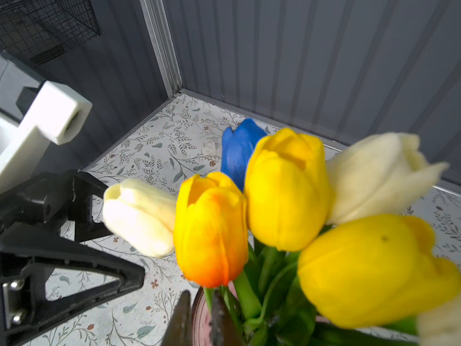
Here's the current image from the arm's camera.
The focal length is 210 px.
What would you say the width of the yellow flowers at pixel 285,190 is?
Approximately 3.0 cm
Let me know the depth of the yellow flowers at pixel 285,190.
Approximately 7.2 cm
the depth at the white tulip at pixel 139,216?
Approximately 9.7 cm
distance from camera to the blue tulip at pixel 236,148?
Approximately 10.5 cm
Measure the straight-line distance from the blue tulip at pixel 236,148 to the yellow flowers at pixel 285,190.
Approximately 4.0 cm
